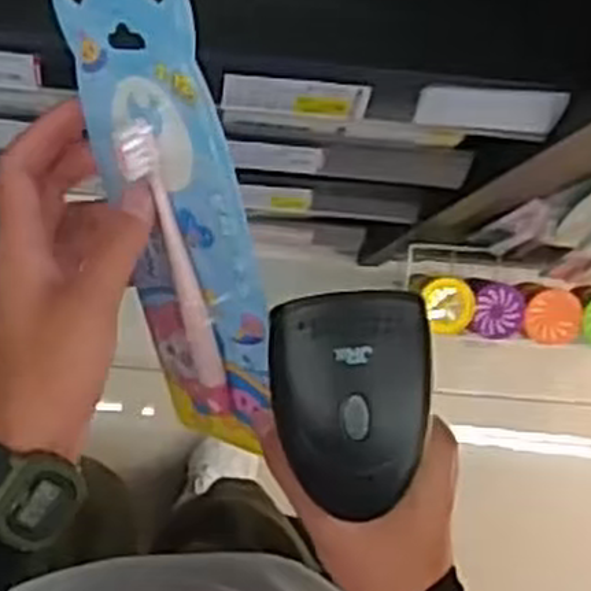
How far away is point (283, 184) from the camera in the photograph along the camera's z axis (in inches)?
42.76

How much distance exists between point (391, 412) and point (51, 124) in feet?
0.626

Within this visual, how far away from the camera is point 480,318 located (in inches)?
48.52

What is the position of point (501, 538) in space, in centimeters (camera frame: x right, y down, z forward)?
(32.0, 38.0, 160.6)

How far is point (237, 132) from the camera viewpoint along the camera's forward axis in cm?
89.0

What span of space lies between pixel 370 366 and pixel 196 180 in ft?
0.332

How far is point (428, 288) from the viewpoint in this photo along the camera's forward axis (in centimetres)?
124.1

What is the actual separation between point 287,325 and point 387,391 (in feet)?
0.156

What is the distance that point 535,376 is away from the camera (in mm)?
1570

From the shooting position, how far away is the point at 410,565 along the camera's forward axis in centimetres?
44.4

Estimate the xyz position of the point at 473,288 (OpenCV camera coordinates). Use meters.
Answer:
(0.208, -0.004, 1.255)

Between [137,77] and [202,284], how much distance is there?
0.092 metres

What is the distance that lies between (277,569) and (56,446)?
24.8 cm

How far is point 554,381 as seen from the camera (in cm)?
156.6

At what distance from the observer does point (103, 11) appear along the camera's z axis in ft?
1.350

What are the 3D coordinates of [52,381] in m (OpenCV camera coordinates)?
(-0.097, 0.035, 0.405)

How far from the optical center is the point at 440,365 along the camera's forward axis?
1.586m
